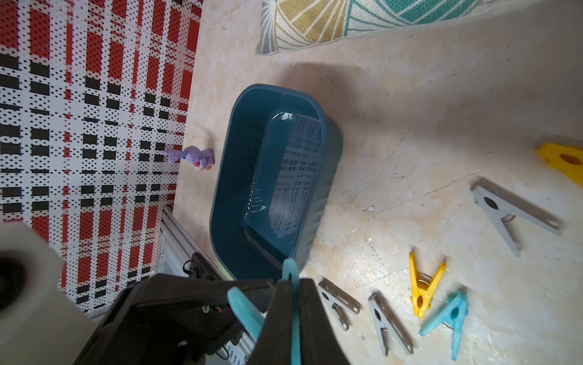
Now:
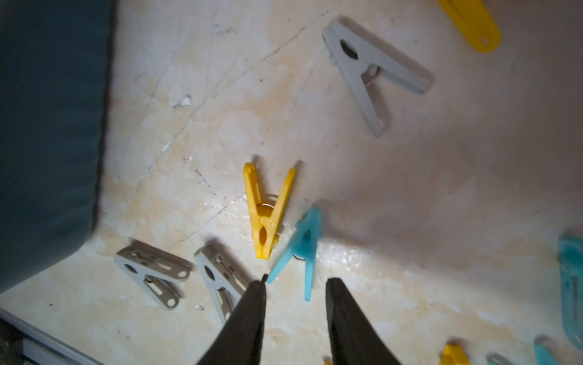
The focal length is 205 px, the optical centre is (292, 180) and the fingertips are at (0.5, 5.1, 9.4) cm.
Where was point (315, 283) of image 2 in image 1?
[461, 350]
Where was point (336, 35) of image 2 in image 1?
[481, 194]
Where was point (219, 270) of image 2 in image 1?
[385, 315]
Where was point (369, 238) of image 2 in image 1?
[512, 329]
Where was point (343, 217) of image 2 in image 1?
[486, 305]
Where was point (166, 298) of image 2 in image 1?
[342, 322]
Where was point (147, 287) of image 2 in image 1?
[333, 310]
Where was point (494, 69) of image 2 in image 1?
out of view
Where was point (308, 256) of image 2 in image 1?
[456, 327]
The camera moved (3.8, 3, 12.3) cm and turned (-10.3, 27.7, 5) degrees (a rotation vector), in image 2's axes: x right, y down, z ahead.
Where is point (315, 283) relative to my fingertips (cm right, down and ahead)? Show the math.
Match in image 1: (461, 350)
Lens distortion: small, but non-square pixels can throw off triangulation
Estimated depth ≈ 13.7 cm
Right of the camera ≈ 1.6 cm
Down from the camera ≈ 6.5 cm
From the fingertips = (right, down, depth) - fingertips = (1.6, 6.5, 13.7) - (0.5, 5.1, 9.4) = (1.1, 1.4, 4.3) cm
If I closed now, would that point be between the fingertips? no
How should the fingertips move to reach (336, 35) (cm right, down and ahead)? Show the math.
Match in image 1: (481, 194)
Lens distortion: small, but non-square pixels can throw off triangulation
Estimated depth ≈ 10.2 cm
Right of the camera ≈ 2.2 cm
Down from the camera ≈ -6.7 cm
From the fingertips = (right, down, depth) - fingertips = (2.2, -6.7, 10.2) - (0.5, 5.1, 9.4) = (1.7, -11.8, 0.8) cm
If I closed now, would that point be between the fingertips? no
